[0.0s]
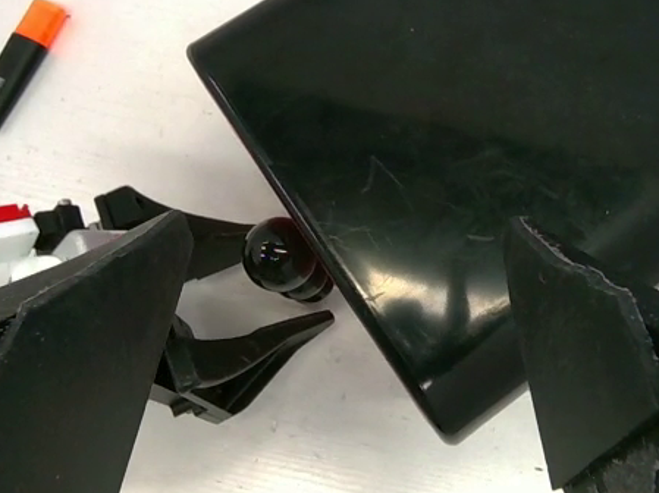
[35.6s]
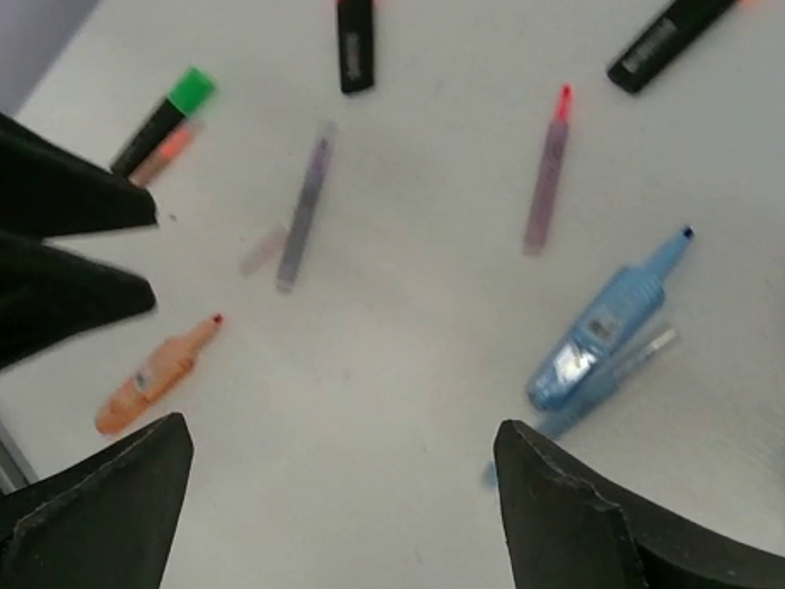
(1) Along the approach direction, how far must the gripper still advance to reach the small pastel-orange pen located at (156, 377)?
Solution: roughly 19.7 centimetres
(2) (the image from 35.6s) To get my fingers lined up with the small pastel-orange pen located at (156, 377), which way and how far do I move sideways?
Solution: 14.1 centimetres left
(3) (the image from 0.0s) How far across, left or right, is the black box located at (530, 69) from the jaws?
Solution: 6.8 centimetres right
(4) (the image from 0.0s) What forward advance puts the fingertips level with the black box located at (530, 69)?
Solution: roughly 8.8 centimetres
